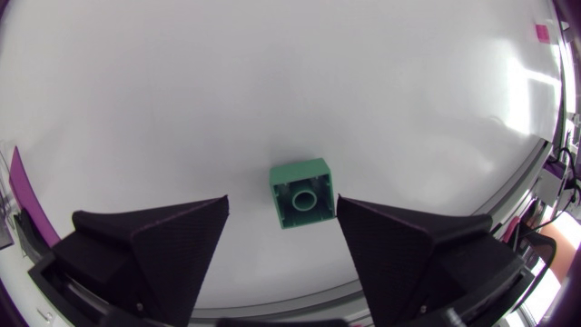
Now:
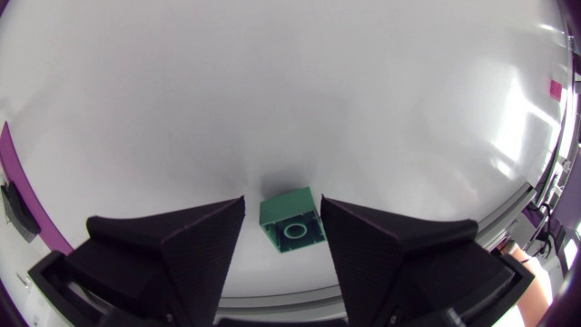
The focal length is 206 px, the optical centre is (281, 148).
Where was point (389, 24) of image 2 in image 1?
out of view
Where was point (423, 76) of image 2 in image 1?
[382, 24]
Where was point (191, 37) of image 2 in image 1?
[166, 32]
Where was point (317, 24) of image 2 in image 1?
out of view
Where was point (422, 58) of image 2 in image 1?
[376, 7]
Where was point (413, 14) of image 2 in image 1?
out of view
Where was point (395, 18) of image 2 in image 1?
out of view
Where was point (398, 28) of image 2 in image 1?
out of view
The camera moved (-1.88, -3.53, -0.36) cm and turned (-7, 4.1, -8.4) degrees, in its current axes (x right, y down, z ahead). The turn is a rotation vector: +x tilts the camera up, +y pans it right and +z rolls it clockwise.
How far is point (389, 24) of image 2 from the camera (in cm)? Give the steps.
Same point in image 1: out of view, so can't triangulate
Depth by eye ≈ 8.4 cm
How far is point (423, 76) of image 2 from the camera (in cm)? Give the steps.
Same point in image 1: (382, 24)
Lens distortion: too large to triangulate
Depth by eye ≈ 9.7 cm
